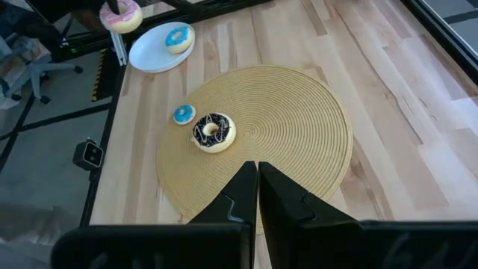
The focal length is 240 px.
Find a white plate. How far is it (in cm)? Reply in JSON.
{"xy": [151, 59], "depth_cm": 65.8}
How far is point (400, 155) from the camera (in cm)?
38.0
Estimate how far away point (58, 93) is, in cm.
216.6
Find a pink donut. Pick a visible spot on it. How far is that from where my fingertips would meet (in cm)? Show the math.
Where the fingertips would meet: pixel (261, 174), depth ≈ 10.9 cm
Pink donut: pixel (123, 22), depth ≈ 46.6 cm
Forward = object depth − fingertip depth = 46.6 − 10.9 = 35.7 cm
Right of the fingertips ≈ -23.3 cm
Down from the fingertips ≈ -23.2 cm
Distance = √(forward² + right² + down²) = √(35.7² + (-23.3)² + (-23.2)²) = 48.5 cm
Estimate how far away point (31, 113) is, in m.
2.102
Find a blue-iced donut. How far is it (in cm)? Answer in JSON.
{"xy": [184, 113], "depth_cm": 51.5}
